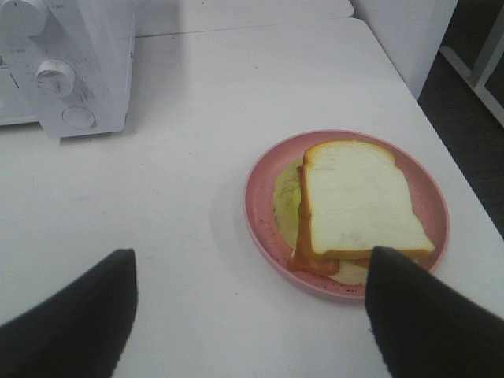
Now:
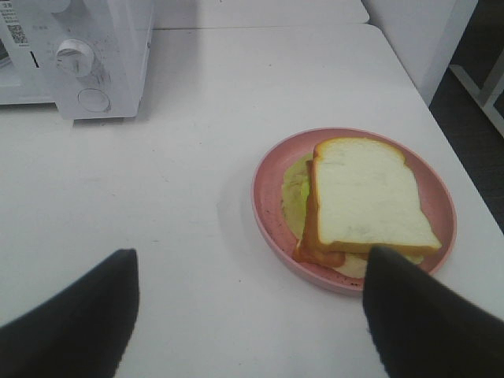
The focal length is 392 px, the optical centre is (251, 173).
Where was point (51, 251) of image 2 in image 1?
[45, 276]
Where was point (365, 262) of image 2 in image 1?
[359, 268]
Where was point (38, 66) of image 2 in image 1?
[19, 88]
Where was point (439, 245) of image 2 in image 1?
[432, 247]
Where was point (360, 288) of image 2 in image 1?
[356, 294]
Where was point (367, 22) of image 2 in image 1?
[352, 16]
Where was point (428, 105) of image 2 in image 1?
[416, 99]
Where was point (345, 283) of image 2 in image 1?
[341, 290]
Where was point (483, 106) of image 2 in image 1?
[474, 87]
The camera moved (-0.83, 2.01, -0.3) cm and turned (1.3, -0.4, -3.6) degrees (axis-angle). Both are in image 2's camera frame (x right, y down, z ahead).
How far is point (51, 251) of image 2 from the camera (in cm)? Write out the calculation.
Match in image 1: (45, 276)
Lens distortion: small
Corrected for the turn = (45, 276) rotated by (-1.3, 0.4, 3.6) degrees = (41, 272)
Shift in y = 272 - 251 = 21 px
Pixels from centre = 272 - 173 = 99 px
Depth = (focal length * move down - pixels from centre * move ahead) / shift = (392 * 2.01 - 99 * (-0.3)) / 21 = (787.92 - (-29.7)) / 21 = 817.62 / 21 = 38.9 cm
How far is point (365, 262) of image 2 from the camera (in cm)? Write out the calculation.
Match in image 1: (359, 268)
Lens distortion: small
Corrected for the turn = (359, 268) rotated by (-1.3, 0.4, 3.6) degrees = (356, 284)
Shift in y = 284 - 262 = 22 px
Pixels from centre = 284 - 173 = 111 px
Depth = (focal length * move down - pixels from centre * move ahead) / shift = (392 * 2.01 - 111 * (-0.3)) / 22 = (787.92 - (-33.3)) / 22 = 821.22 / 22 = 37.3 cm
